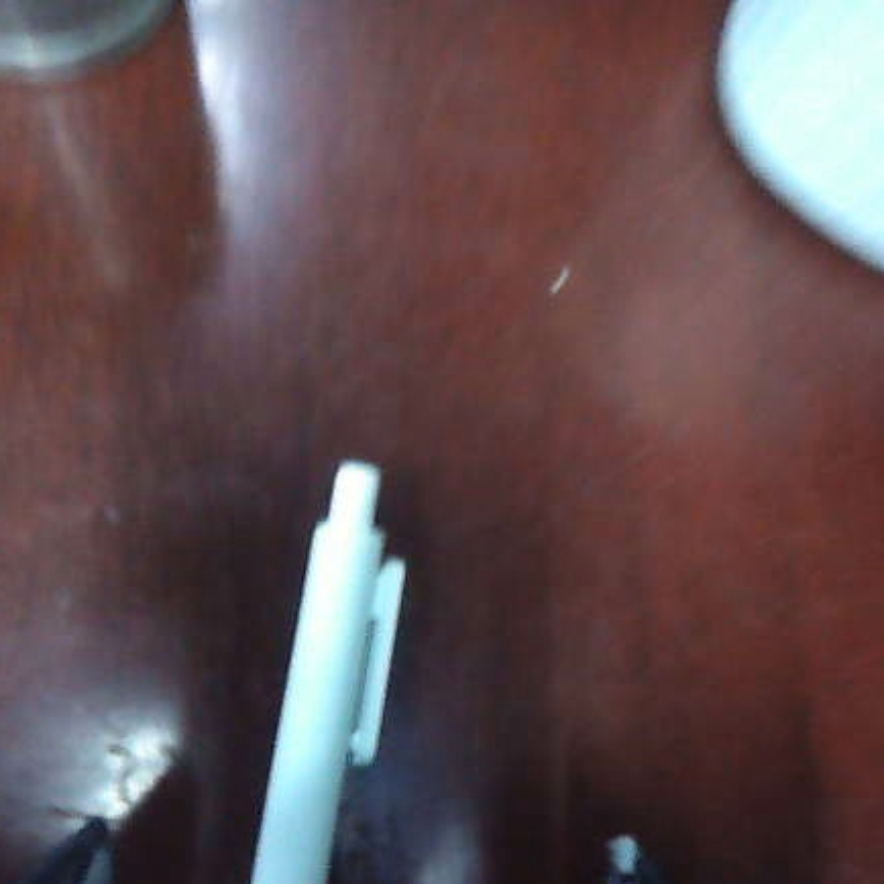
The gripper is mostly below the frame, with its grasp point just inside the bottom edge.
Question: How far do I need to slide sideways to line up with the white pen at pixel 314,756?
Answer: 0.3 inches left

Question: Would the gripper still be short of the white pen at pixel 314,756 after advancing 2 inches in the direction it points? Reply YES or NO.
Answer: NO

